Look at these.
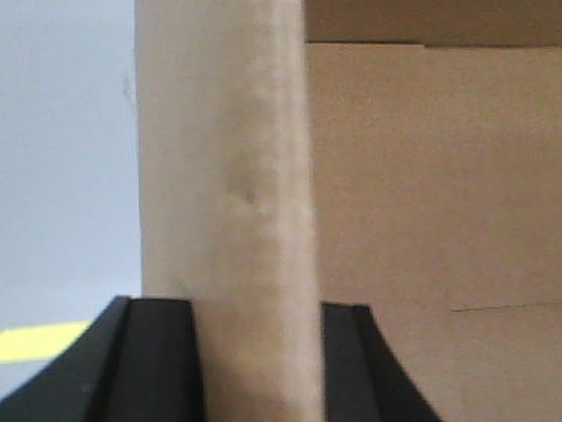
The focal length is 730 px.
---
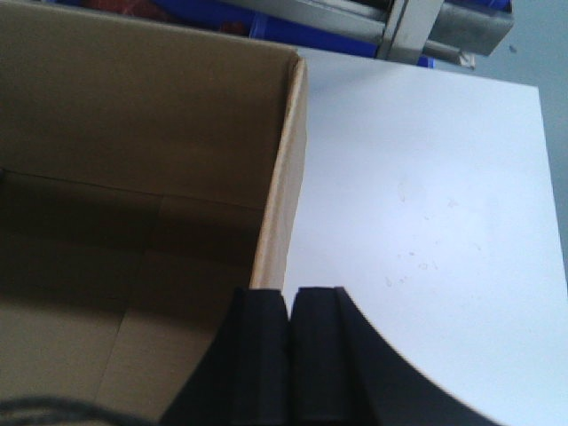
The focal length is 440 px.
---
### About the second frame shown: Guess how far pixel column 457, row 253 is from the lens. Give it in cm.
Its depth is about 48.9 cm.

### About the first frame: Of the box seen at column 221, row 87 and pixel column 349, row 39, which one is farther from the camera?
Pixel column 349, row 39.

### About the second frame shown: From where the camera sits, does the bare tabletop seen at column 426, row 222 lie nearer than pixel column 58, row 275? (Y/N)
N

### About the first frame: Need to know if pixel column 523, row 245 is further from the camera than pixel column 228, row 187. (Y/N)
Y

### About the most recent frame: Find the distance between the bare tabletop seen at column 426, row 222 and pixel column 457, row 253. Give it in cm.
Best guess: 4.7 cm.

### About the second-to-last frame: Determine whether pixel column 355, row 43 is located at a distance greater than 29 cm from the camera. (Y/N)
Y

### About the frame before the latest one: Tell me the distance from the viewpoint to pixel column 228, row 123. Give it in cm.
9.3 cm, roughly.

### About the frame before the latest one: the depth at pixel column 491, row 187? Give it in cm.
The depth is 37.5 cm.

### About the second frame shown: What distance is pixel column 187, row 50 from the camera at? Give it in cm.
27.7 cm, roughly.

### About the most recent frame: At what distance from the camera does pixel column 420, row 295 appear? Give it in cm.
Roughly 46.5 cm from the viewpoint.

